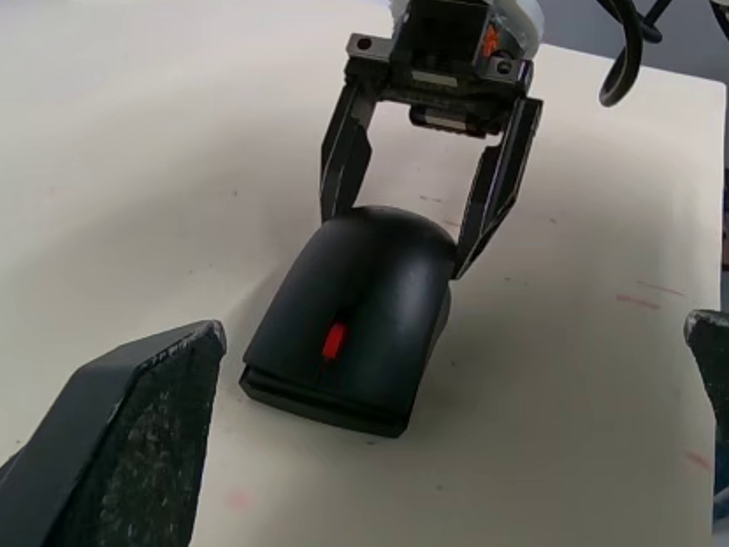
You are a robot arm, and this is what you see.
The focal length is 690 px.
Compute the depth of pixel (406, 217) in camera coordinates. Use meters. 0.268 meters
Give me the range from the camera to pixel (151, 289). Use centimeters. 27.2 centimeters
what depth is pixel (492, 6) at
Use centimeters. 23.9 centimeters
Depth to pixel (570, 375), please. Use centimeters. 25.1 centimeters
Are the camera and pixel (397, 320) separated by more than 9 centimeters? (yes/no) yes
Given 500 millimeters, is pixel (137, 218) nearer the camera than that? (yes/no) yes
